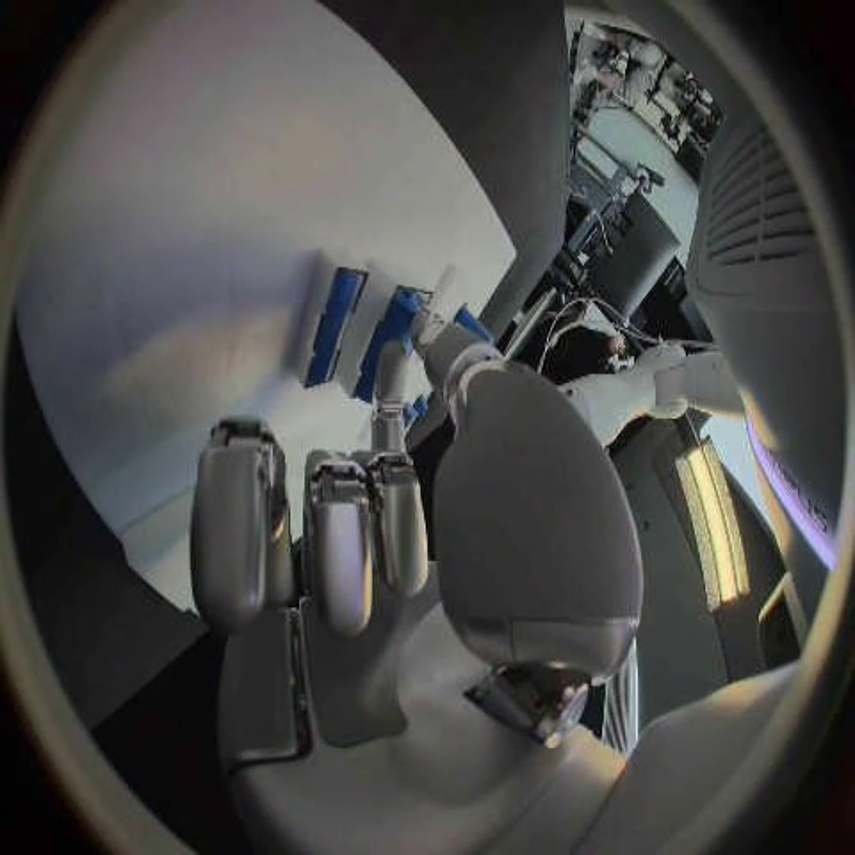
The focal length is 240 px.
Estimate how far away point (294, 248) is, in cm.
7.4
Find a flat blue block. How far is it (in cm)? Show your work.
Location: (333, 326)
Endpoints: (316, 383), (353, 269)
Size in pixels = √((353 − 316)² + (383 − 269)²) = 120 px
Physical size ≈ 5.2 cm
Depth = focal length × physical size / size in pixels = 240 × 5.2 / 120 = 10.4 cm
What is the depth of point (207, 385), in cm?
7.5
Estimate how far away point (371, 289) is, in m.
0.10
